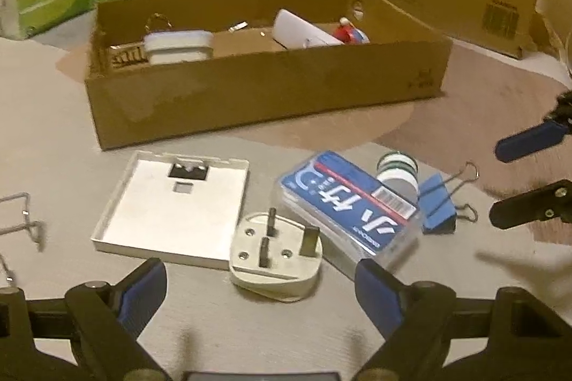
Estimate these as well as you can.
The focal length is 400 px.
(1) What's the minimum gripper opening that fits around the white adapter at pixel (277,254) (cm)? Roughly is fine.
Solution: 5
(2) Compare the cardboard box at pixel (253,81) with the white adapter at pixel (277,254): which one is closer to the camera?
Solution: white adapter
